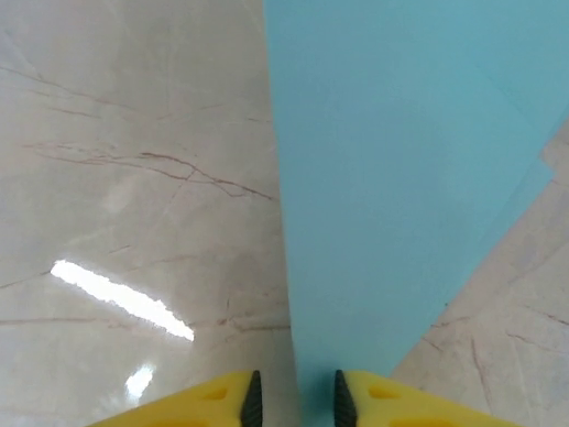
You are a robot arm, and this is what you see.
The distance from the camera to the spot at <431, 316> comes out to 98 mm.
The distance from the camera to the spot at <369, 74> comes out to 97 mm.
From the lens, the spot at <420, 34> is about 96 mm away.
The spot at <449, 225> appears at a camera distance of 97 mm.
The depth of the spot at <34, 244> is 103 mm.
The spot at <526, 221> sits 97 mm from the camera.
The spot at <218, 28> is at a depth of 100 mm.
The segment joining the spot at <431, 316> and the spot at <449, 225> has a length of 21 mm.
